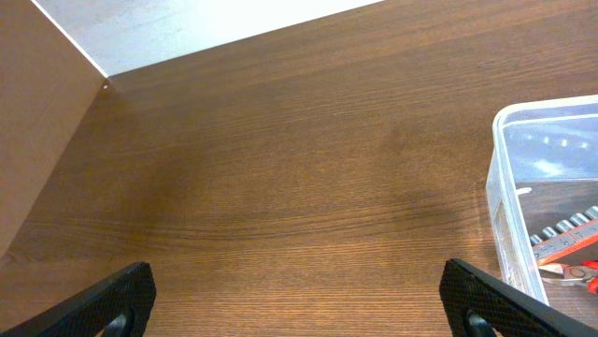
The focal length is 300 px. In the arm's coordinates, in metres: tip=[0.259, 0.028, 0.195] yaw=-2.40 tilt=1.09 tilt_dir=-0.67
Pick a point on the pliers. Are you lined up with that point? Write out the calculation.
Pliers: at (576, 275)
Going straight down, the gripper lands: below the image
Offset right in the image ≈ 0.167 m
Offset up in the image ≈ 0.042 m
Image right, in the arm's axes = (cos(yaw), sin(yaw)) = (cos(-2.40), sin(-2.40)) = (-0.737, -0.675)
Image up, in the arm's axes = (-sin(yaw), cos(yaw)) = (0.675, -0.737)
Move = offset right × image right + offset up × image up = 0.167 × (-0.737, -0.675) + 0.042 × (0.675, -0.737) = (-0.095, -0.144) m
New position = tip + move = (0.259, 0.028) + (-0.095, -0.144) = (0.164, -0.116) m
Length of the move = √((-0.095)² + (-0.144)²) = 0.173 m
Lined up (within 0.02 m)? 0.173 ≥ 0.02, so no
